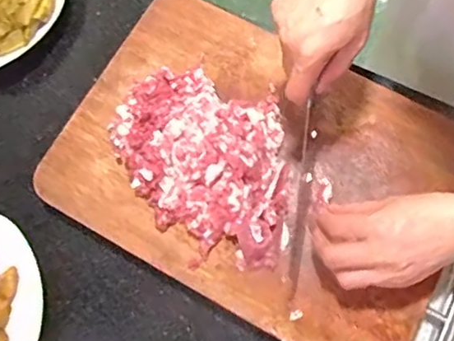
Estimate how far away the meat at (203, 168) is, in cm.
52.7
